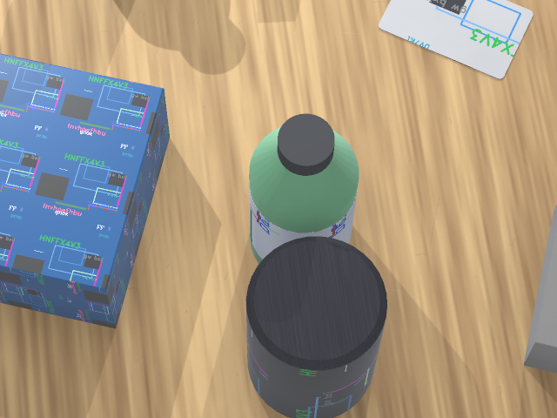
| camera depth of the bottle at (301, 185) | 0.87 m |
| the spot at (503, 73) camera distance | 1.03 m |
| the can at (314, 326) vs the card at (461, 30) closest | The can |
| the card at (461, 30)–the bottle at (301, 185) distance | 0.22 m |
| distance camera to the spot at (554, 354) | 0.93 m |
